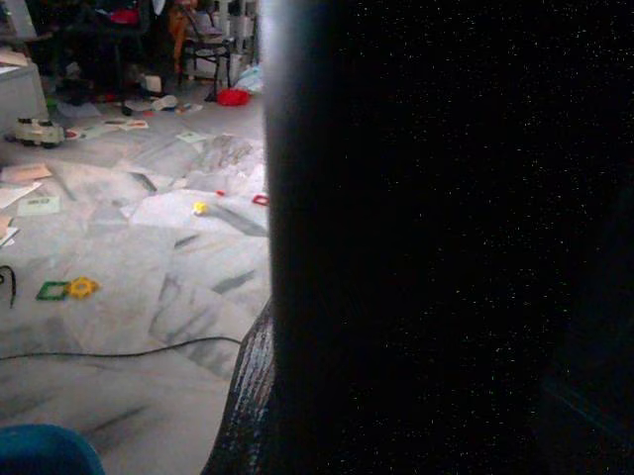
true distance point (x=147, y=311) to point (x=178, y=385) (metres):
0.245
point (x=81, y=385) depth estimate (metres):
0.846
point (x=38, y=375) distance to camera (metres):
0.851
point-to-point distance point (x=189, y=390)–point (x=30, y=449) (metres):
0.362
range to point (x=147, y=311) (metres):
1.030
